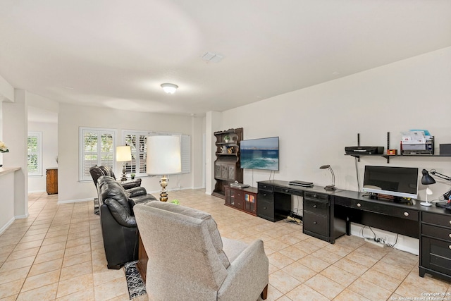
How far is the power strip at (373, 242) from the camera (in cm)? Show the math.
Edges: (364, 238), (385, 246)
Physical span ≈ 33.5 cm
Span in the image = sqrt((385 - 364)^2 + (246 - 238)^2) = 22 px
Focal length ≈ 210 px
Distance = focal length * physical span / span in the image = 210 * 33.5 / 22 = 319.8 cm
